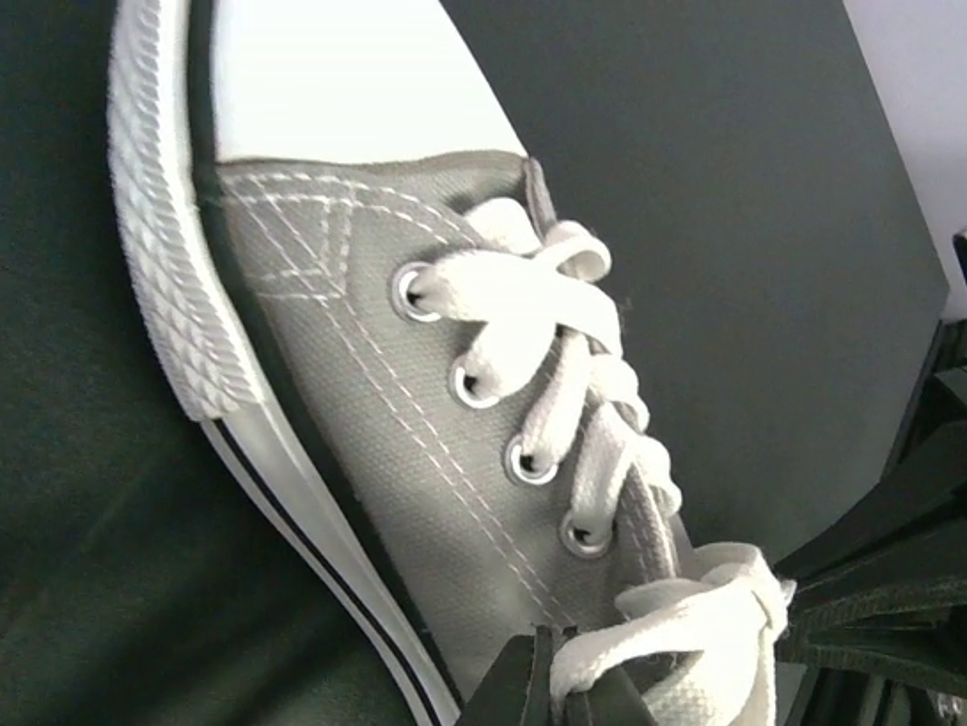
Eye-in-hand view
Input: Say whether the arm needs to shift left or right to align with the shoe at pixel (380, 320).
Output: I'm going with left.
Input: How much farther forward along the gripper's pointing direction is the shoe at pixel (380, 320) than the fingertips? Measure in centimetres.
Output: Approximately 2.9 centimeters.
